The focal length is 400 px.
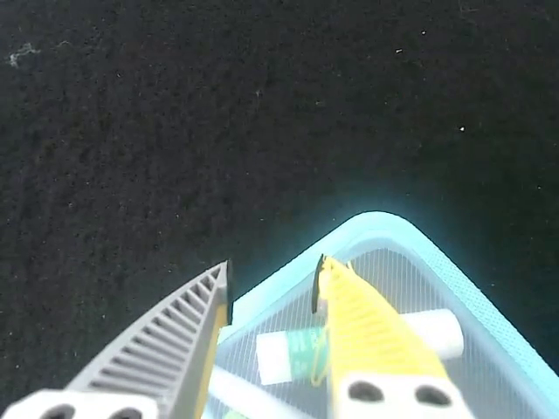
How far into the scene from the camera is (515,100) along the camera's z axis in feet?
0.728

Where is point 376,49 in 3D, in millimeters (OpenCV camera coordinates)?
(63, -93, 238)

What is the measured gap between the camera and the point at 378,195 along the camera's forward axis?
20.7 centimetres

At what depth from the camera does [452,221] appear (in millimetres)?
200

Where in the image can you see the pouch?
(398, 228)

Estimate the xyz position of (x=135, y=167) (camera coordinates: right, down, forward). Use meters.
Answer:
(-0.075, -0.021, 0.223)

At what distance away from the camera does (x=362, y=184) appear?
0.210m

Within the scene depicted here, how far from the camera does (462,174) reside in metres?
0.209

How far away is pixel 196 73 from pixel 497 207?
0.183m

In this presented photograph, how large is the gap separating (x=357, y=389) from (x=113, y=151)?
0.195 m

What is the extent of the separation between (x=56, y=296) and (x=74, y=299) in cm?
1.0

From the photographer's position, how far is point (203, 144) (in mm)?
224

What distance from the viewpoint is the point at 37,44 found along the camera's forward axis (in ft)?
0.837

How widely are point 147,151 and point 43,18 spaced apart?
0.420 ft

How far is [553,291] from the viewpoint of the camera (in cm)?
18.7
